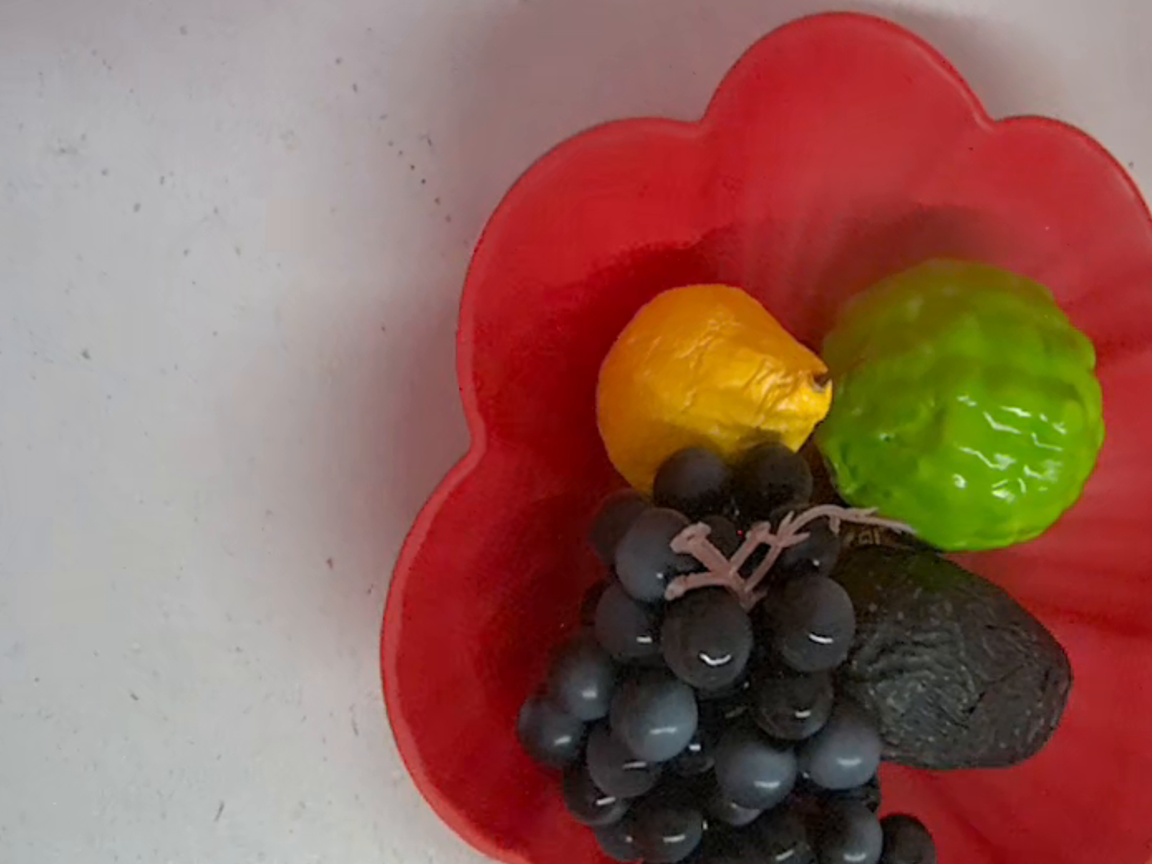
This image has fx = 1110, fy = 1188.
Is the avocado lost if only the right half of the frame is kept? No.
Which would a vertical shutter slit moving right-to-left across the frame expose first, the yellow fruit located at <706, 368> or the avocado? The avocado.
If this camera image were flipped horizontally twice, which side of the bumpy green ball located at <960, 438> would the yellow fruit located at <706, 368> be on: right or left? Left.
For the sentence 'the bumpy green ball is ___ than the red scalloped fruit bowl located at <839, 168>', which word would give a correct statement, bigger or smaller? Smaller.
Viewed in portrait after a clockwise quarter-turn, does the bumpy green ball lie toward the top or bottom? Bottom.
